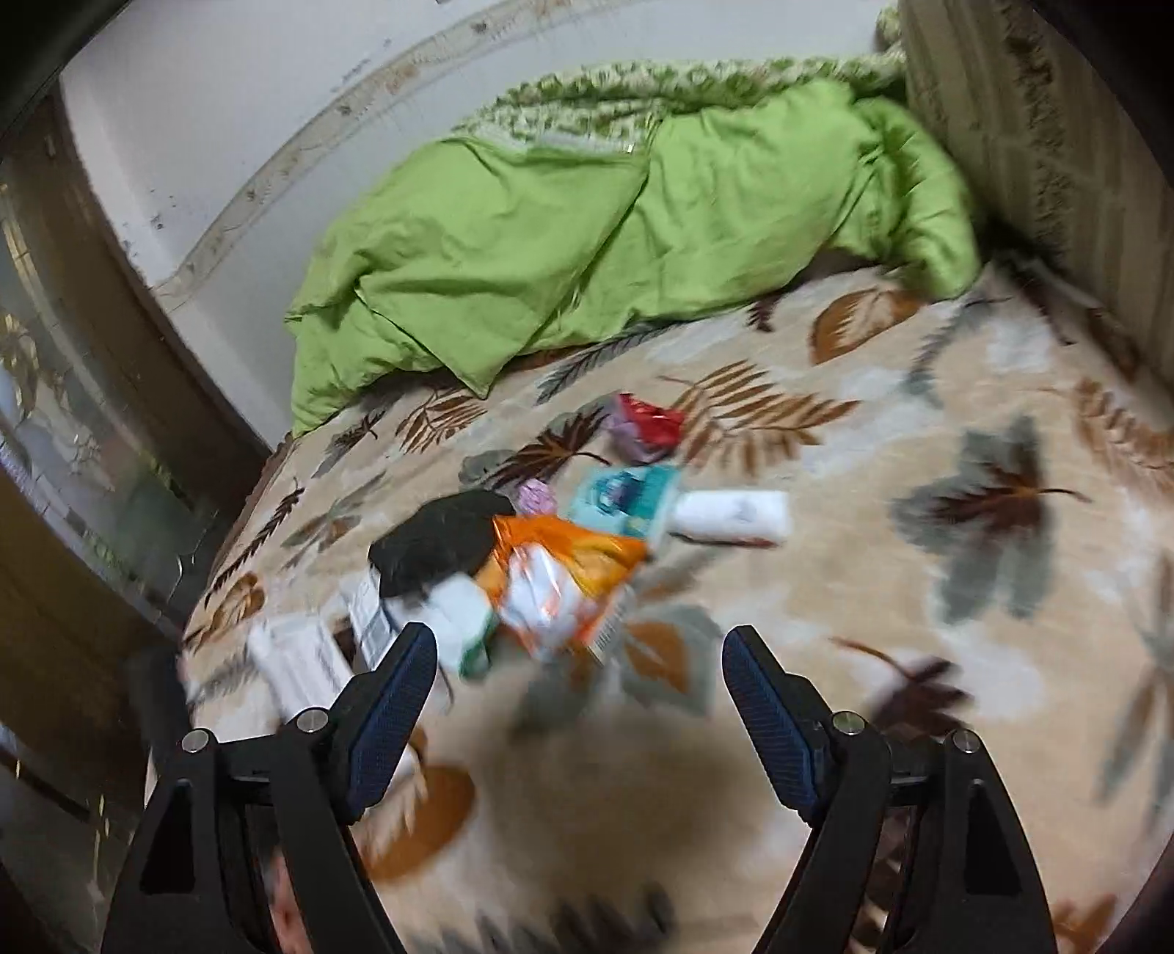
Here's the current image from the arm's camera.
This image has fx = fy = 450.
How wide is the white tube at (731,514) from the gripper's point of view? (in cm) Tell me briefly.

Measured across, the white tube at (731,514) comes to 3.1 centimetres.

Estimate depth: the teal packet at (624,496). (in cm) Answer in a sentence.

The z-distance from the camera to the teal packet at (624,496) is 27.2 centimetres.

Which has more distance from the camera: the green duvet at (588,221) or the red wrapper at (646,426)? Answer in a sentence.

Seen from the camera, of the red wrapper at (646,426) and the green duvet at (588,221) the further one is the green duvet.

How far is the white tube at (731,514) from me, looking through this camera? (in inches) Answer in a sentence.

Along the camera's viewing axis, the white tube at (731,514) is 9.4 inches out.

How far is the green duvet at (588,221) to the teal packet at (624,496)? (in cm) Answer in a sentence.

The estimated distance from the teal packet at (624,496) to the green duvet at (588,221) is 35.7 centimetres.

